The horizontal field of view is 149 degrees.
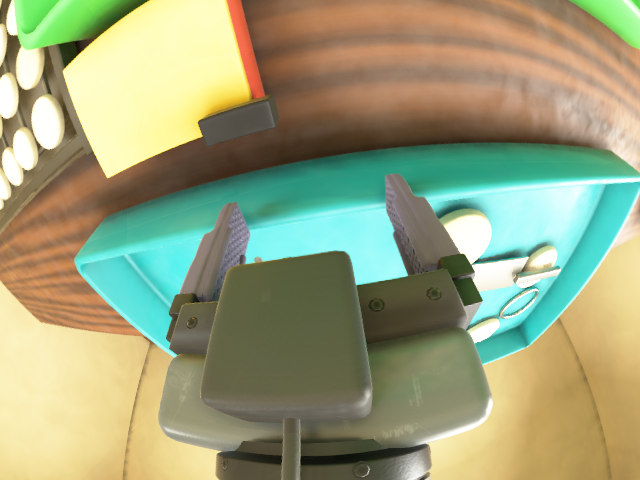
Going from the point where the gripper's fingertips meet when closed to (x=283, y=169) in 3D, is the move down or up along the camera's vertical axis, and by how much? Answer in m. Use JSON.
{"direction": "up", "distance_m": 0.043}

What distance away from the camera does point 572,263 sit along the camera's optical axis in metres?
0.340

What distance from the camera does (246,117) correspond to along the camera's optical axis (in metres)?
0.135

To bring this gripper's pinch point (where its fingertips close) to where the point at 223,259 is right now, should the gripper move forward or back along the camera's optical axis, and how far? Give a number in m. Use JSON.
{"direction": "back", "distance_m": 0.040}

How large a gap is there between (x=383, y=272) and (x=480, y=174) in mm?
197

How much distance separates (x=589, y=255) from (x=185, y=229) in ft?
2.208

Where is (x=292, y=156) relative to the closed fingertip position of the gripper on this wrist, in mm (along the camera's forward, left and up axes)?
(74, 22, 59)

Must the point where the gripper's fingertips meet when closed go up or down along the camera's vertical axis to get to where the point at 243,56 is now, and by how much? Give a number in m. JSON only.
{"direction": "up", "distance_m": 0.104}

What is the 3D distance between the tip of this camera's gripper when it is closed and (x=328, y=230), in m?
0.123

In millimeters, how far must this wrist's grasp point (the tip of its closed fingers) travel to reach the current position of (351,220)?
120

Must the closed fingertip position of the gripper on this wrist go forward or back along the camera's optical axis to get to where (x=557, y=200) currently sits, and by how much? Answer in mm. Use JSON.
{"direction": "forward", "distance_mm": 97}

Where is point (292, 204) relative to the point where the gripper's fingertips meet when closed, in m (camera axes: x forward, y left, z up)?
(0.016, 0.015, 0.003)

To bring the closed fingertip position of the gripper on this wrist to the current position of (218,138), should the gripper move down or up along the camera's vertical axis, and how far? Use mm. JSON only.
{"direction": "up", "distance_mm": 44}

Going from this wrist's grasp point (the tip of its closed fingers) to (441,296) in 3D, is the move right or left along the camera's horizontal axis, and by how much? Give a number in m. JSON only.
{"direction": "right", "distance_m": 0.040}

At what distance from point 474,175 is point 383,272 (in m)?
0.195

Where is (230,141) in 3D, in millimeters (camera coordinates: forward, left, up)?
(215, 87, 95)

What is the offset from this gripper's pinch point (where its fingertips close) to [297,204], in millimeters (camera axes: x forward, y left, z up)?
(14, 11, 3)

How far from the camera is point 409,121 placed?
0.208 metres

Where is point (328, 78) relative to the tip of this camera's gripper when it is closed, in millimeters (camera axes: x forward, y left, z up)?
(25, -12, 117)

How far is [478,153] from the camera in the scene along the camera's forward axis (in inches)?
7.63
